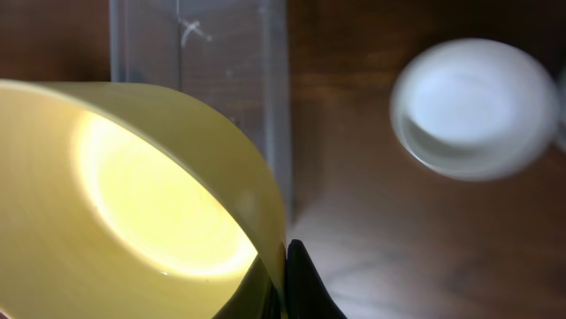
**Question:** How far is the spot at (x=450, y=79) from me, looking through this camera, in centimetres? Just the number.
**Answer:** 28.5

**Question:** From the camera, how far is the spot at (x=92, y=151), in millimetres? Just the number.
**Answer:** 132

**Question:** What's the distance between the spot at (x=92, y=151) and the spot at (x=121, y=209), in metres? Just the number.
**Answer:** 0.031

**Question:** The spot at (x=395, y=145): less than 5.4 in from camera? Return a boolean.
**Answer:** False

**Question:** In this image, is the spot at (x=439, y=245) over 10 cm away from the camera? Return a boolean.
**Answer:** True

